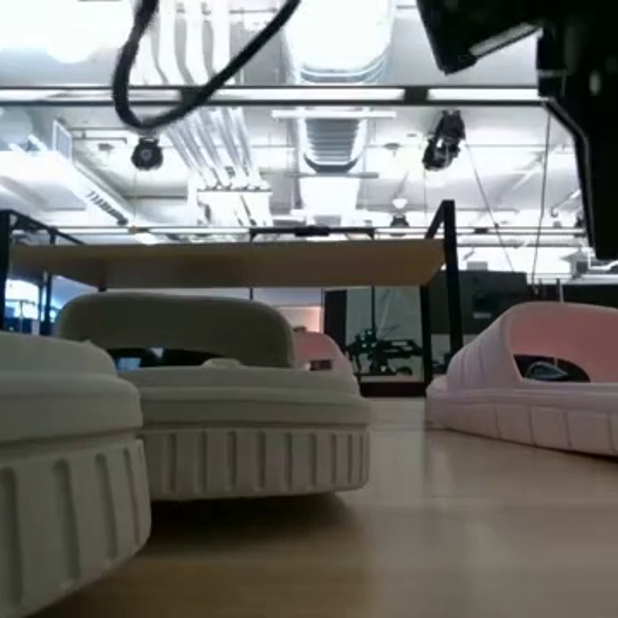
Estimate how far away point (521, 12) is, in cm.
22.2
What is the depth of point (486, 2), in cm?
20.9
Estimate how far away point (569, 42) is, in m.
0.164
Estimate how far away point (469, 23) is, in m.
0.228
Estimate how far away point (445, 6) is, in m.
0.214
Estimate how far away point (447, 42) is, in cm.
23.4
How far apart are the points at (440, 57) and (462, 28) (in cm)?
1.4
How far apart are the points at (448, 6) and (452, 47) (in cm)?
2.2
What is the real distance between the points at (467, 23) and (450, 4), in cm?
1.8
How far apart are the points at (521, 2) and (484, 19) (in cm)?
1.4
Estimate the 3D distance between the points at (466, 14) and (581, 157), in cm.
9.4
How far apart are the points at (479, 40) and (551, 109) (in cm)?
6.2
